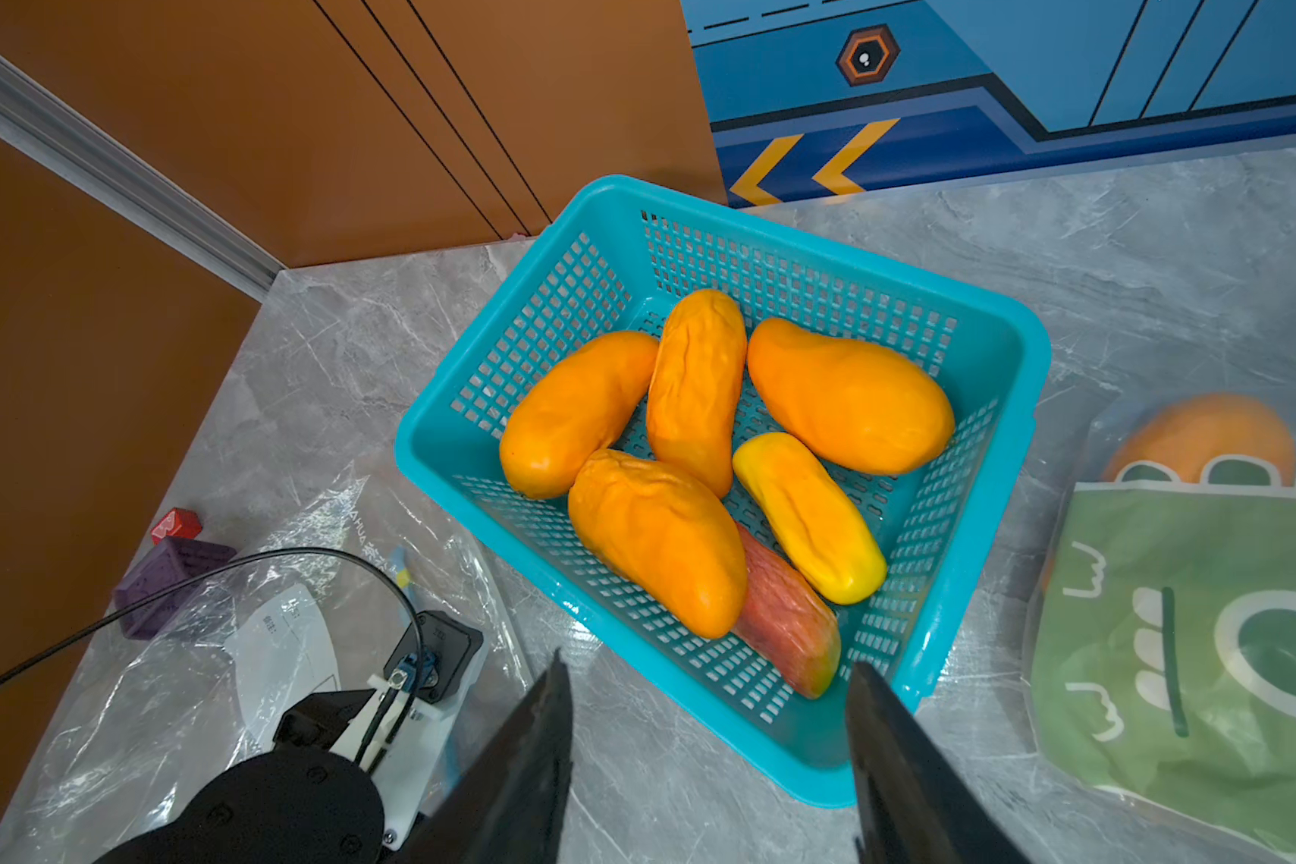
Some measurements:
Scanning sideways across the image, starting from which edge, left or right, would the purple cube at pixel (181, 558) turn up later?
right
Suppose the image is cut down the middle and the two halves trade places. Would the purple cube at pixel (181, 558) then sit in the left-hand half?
no
